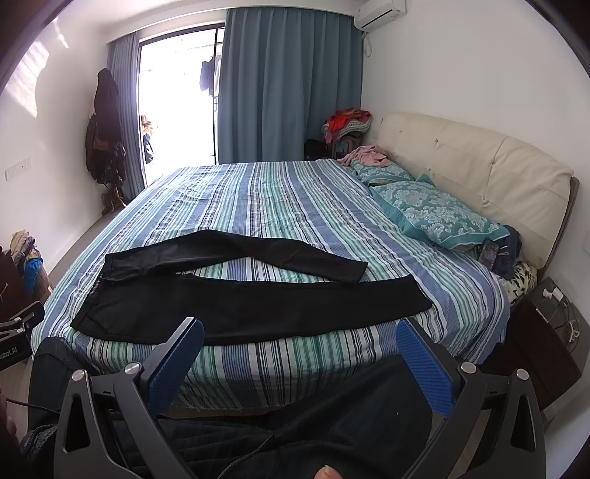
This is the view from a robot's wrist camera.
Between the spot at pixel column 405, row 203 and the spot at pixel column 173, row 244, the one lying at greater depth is the spot at pixel column 405, row 203.
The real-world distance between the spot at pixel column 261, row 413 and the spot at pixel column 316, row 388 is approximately 0.16 metres.
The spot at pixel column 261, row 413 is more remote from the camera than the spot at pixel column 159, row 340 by 0.08 metres.
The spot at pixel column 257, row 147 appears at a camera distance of 2.29 metres.
